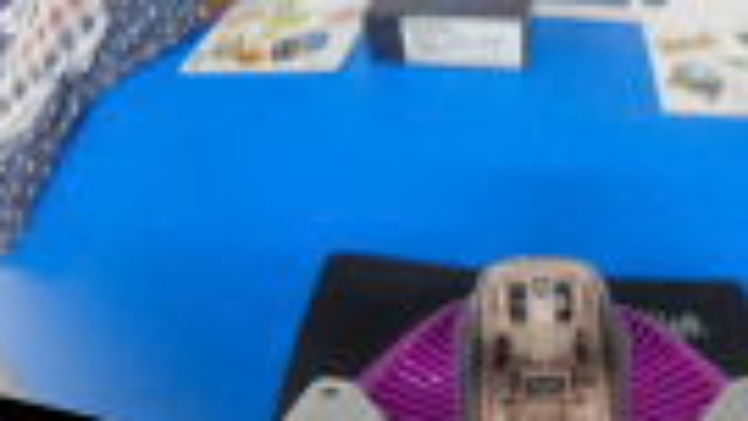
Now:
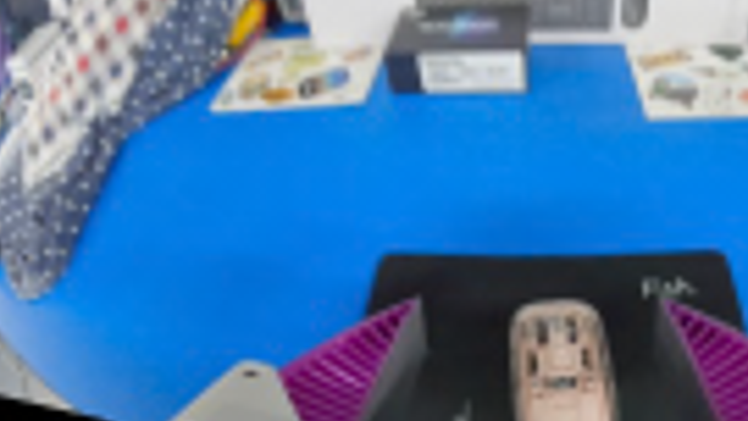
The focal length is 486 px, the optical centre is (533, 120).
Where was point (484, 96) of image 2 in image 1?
[475, 71]
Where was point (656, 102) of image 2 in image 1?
[675, 92]
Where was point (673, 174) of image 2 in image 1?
[689, 180]
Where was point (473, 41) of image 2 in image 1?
[467, 7]
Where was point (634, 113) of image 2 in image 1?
[648, 103]
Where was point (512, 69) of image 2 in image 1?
[509, 41]
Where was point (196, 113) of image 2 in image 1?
[166, 73]
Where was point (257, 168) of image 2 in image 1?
[216, 138]
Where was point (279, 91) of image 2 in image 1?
[252, 52]
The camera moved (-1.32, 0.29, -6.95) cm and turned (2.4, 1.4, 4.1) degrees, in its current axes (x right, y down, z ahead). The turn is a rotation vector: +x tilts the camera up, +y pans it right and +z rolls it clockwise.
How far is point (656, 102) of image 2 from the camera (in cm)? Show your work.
Match in image 1: (675, 92)
Lens distortion: small
With the camera's turn undone = (675, 92) rotated by (-2.4, -1.4, -4.1) degrees = (660, 103)
Disparity in x = 660 - 656 = 4 px, too small to triangulate
Depth: about 47.6 cm
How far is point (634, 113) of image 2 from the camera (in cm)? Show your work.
Match in image 1: (648, 103)
Lens distortion: small
With the camera's turn undone = (648, 103) rotated by (-2.4, -1.4, -4.1) degrees = (635, 116)
Disparity in y = 116 - 113 = 3 px, too small to triangulate
Depth: about 46.7 cm
